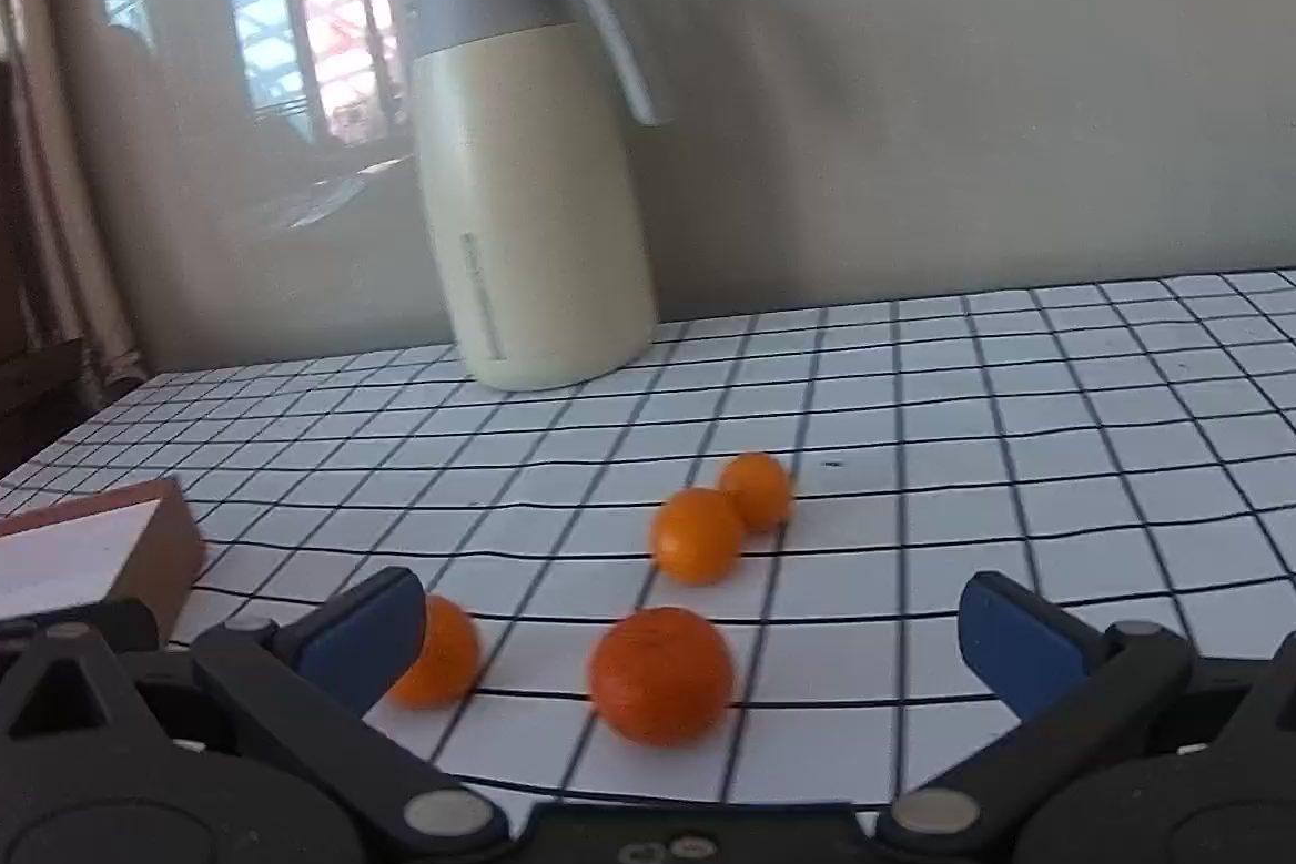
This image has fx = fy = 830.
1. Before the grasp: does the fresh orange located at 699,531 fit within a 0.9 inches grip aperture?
No.
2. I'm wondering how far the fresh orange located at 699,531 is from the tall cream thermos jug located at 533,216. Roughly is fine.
10 inches.
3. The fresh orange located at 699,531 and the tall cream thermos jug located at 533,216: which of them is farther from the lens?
The tall cream thermos jug.
